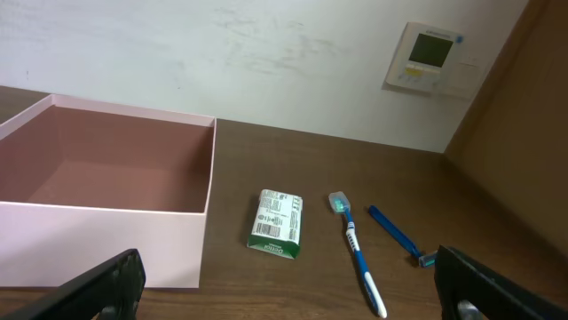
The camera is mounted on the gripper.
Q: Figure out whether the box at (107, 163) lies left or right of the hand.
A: left
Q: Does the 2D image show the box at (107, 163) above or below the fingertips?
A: above
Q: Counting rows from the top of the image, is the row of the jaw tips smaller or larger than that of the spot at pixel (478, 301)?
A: smaller
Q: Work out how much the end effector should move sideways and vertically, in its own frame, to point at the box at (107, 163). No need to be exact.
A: 24 centimetres to the left, then 10 centimetres down
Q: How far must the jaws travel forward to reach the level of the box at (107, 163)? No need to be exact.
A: 28 centimetres
